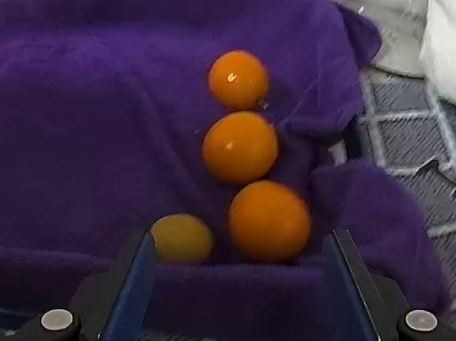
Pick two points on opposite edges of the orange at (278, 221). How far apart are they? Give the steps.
True size ≈ 3.2 cm
Endpoints: (228, 221), (310, 221)
Size in the image = 310 - 228 = 82 px
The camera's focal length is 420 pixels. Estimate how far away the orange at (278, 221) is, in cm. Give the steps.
Distance from the camera = focal length · true size / size in the image = 420 · 3.2 / 82 = 16.4 cm
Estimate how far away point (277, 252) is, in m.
0.16
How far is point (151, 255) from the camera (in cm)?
10.8
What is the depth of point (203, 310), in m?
0.14
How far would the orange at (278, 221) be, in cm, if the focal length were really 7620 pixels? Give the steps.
Distance from the camera = focal length · true size / size in the image = 7620 · 3.2 / 82 = 297.4 cm
